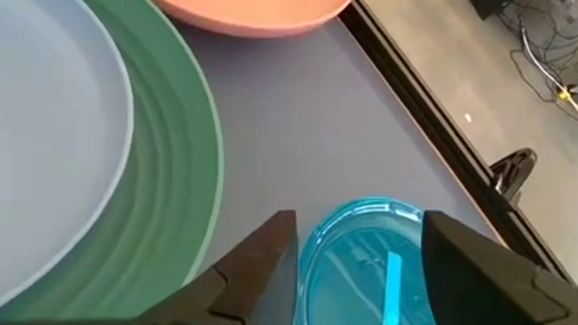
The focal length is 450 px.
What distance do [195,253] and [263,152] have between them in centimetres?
9.8

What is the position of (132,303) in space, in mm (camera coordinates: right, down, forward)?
(-70, 63, 207)

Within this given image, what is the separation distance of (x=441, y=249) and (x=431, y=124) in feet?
1.051

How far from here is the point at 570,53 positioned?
262.5 cm

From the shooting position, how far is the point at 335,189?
1.022ft

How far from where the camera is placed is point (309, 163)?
311 millimetres

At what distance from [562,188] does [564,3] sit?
1291mm

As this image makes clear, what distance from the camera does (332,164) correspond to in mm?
321

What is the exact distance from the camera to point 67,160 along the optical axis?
225 mm

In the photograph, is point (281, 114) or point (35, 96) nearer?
point (35, 96)

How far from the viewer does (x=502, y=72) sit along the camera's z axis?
7.530ft

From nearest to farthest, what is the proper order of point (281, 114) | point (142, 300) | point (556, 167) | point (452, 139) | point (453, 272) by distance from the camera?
point (453, 272) < point (142, 300) < point (281, 114) < point (452, 139) < point (556, 167)

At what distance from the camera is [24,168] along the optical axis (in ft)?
0.713

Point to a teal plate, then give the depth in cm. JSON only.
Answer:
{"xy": [366, 309], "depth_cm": 27.8}

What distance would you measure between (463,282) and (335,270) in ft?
0.663

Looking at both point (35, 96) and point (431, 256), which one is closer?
point (431, 256)

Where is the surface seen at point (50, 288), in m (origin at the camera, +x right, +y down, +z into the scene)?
(-0.102, 0.054, 0.201)

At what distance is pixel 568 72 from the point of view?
256.4cm
